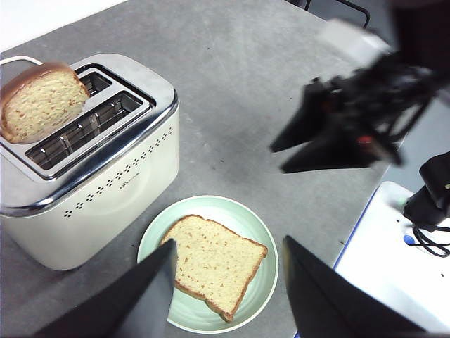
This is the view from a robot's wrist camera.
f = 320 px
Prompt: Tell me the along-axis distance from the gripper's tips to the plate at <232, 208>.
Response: 374 mm

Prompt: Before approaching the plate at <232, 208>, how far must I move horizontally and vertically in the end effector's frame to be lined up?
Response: 2 mm right; 179 mm down

